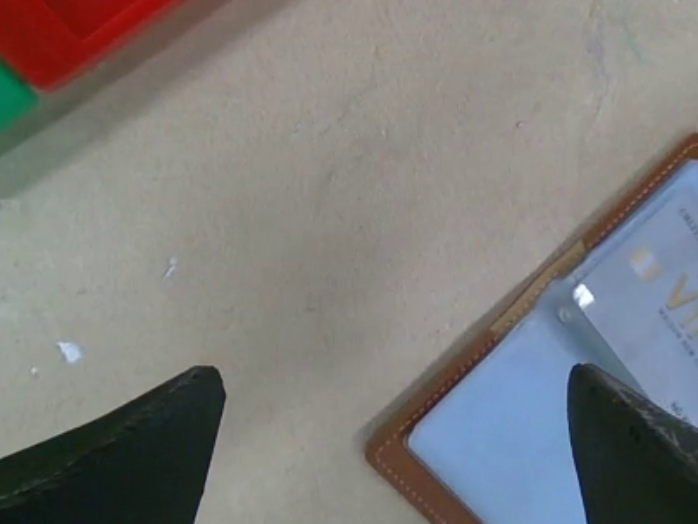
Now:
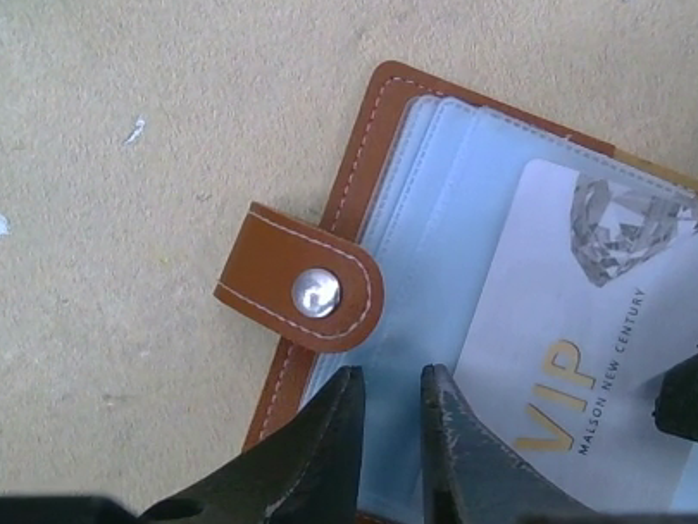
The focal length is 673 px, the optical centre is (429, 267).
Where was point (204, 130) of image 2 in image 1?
[221, 261]
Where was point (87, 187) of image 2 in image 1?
[137, 314]
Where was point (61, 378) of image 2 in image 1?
hidden
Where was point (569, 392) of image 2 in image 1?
moved
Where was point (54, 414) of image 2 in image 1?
hidden
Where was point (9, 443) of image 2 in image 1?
hidden
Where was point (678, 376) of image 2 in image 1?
moved
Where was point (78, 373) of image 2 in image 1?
hidden
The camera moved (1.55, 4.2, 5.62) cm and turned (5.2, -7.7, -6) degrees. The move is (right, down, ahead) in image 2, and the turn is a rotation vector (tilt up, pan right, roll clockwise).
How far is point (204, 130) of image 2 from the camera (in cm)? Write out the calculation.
In image 1: (221, 261)
Lens distortion: small
With the camera's turn undone = (221, 261) rotated by (-5.2, 7.7, 6) degrees = (315, 305)
Disparity in y = 305 - 130 = 175 px
Pixels from centre = 305 - 267 = 38 px
Depth = (focal length * move down - pixels from centre * move ahead) / disparity = (673 * 4.2 - 38 * 5.62) / 175 = (2826.6 - 213.56) / 175 = 2613.04 / 175 = 14.9 cm
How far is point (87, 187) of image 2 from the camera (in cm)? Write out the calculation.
In image 1: (137, 314)
Lens distortion: small
With the camera's turn undone = (137, 314) rotated by (-5.2, 7.7, 6) degrees = (231, 347)
Disparity in y = 347 - 187 = 160 px
Pixels from centre = 347 - 267 = 80 px
Depth = (focal length * move down - pixels from centre * move ahead) / disparity = (673 * 4.2 - 80 * 5.62) / 160 = (2826.6 - 449.6) / 160 = 2377 / 160 = 14.9 cm
